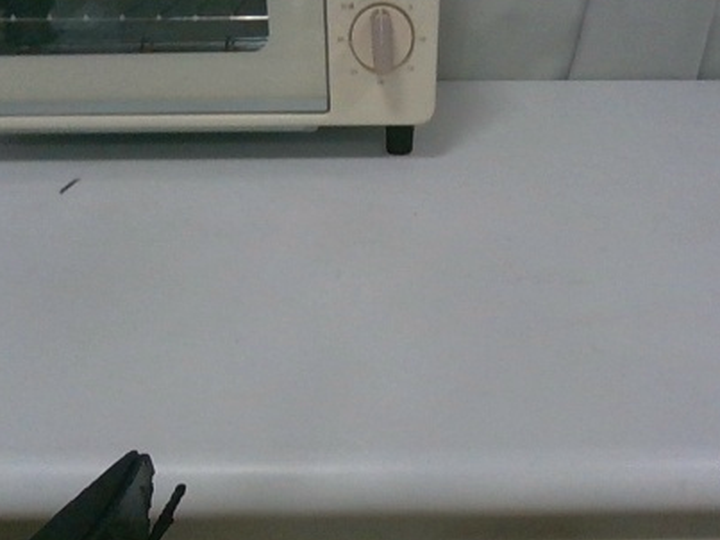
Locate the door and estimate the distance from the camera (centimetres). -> (88, 81), 46.4 centimetres
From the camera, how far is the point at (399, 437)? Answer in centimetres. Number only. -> 27.5
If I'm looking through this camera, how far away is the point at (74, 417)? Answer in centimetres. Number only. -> 28.4
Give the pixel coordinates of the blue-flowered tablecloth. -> not in the image
